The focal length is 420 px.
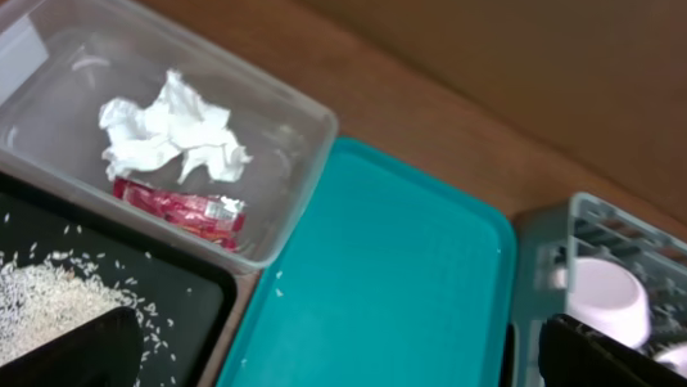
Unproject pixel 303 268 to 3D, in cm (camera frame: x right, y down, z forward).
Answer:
(-4.5, 8.5, 48.0)

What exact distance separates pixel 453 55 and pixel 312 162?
0.309 meters

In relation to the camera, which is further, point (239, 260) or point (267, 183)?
point (267, 183)

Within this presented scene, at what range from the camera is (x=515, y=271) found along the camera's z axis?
557 millimetres

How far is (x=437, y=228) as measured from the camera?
1.827 feet

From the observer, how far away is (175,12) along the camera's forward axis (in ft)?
1.779

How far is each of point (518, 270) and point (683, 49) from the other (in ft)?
1.065

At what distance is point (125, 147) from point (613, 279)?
22.46 inches

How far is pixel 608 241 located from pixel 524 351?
222mm

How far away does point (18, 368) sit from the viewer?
0.065 meters

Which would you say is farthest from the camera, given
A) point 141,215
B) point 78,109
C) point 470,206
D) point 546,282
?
point 470,206

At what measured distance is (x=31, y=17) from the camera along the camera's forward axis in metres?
0.391

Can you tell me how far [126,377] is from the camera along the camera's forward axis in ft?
0.296

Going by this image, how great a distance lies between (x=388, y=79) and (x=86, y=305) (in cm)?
47.7

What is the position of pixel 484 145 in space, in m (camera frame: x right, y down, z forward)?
(0.219, -0.074, 0.642)

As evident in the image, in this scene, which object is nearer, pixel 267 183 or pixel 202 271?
pixel 202 271

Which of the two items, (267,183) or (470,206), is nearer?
(267,183)

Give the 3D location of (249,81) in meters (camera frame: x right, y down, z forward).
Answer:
(-0.100, -0.120, 0.444)

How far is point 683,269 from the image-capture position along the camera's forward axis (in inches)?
23.26

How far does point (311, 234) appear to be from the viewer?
1.630ft

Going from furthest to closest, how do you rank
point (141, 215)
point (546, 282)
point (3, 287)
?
point (546, 282), point (3, 287), point (141, 215)

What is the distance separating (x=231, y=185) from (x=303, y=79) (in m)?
0.192

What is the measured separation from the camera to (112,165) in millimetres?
424
